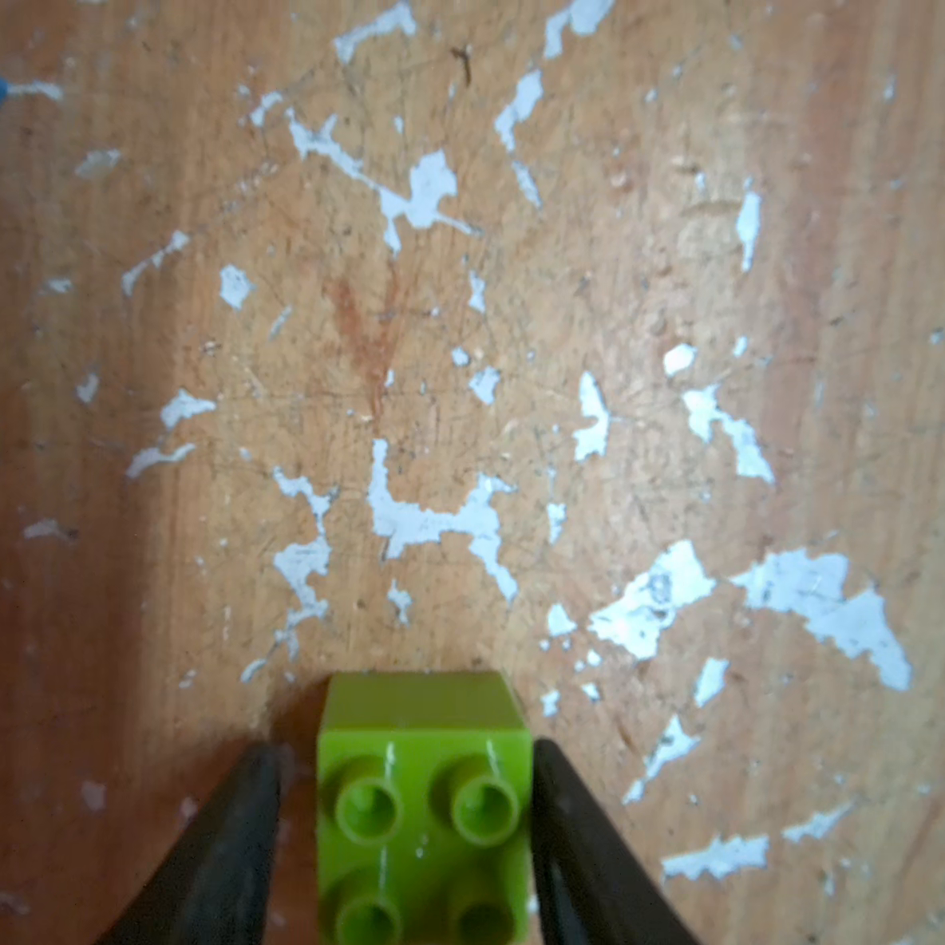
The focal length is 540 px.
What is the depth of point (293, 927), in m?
0.098
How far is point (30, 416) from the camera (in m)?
0.091
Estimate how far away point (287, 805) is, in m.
0.097
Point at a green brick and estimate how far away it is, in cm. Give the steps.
Location: (424, 760)
Opposite edges: (317, 815), (527, 815)
Size in the image = 527 − 317 = 210 px
Actual size ≈ 3.1 cm
Depth = focal length × actual size ÷ size in the image = 540 × 3.1 ÷ 210 = 8.0 cm
